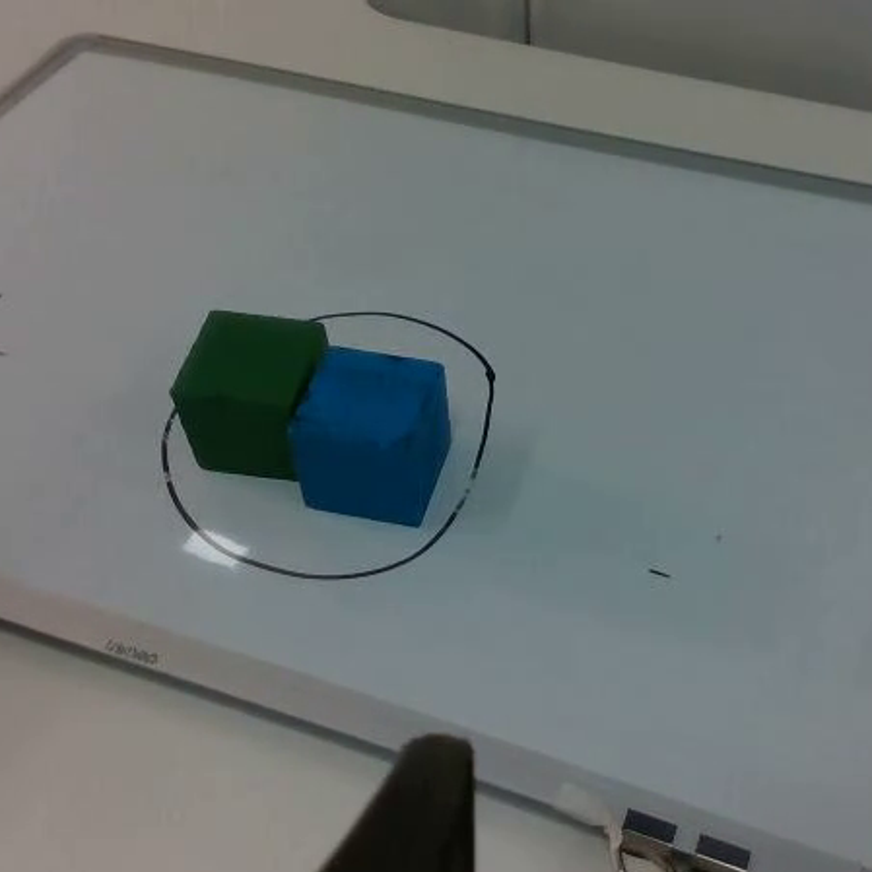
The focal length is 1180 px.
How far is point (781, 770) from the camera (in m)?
0.413
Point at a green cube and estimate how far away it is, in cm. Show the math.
Location: (249, 395)
Endpoints: (222, 473), (262, 317)
Size in the image = sqrt((262 - 222)^2 + (473 - 317)^2) = 161 px
True size ≈ 6.8 cm
Depth = focal length * true size / size in the image = 1180 * 6.8 / 161 = 49.8 cm
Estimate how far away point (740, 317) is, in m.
0.566
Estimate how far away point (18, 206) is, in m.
0.635
